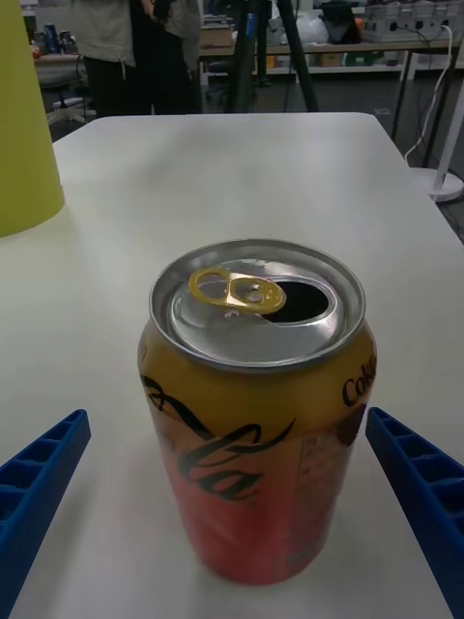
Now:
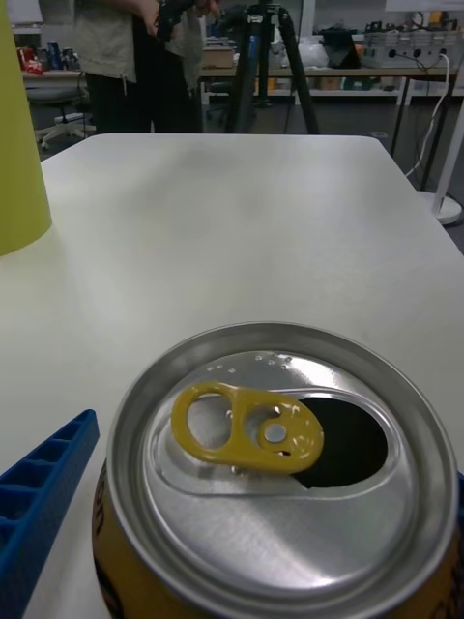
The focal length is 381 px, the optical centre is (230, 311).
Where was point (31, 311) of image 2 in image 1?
[53, 278]
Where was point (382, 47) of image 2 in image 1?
[383, 20]
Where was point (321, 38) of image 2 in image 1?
[320, 12]
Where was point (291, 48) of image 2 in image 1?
[289, 25]
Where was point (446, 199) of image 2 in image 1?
[448, 175]
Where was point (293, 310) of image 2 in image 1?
hidden
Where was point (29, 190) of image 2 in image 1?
[43, 170]
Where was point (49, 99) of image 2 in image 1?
[48, 83]
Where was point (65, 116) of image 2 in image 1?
[63, 101]
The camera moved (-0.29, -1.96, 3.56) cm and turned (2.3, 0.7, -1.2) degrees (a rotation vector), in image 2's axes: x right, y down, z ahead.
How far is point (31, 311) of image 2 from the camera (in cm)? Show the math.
Match in image 1: (53, 278)
Lens distortion: small
Corrected for the turn = (53, 278) rotated by (-2.3, -0.7, 1.2) degrees = (48, 289)
Shift in y = 289 - 311 = -22 px
Pixels from centre = 289 - 311 = -22 px
Depth = (focal length · move down - pixels from centre · move ahead) / shift = (381 · (-1.96) - (-22) · 3.56) / (-22) = (-746.76 - (-78.32)) / (-22) = -668.44 / (-22) = 30.4 cm
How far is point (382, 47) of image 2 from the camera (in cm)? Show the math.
Match in image 1: (383, 20)
Lens distortion: small
Corrected for the turn = (383, 20) rotated by (-2.3, -0.7, 1.2) degrees = (379, 48)
Shift in x = 379 - 382 = -3 px, too small to triangulate
Depth by eye ≈ 204.1 cm
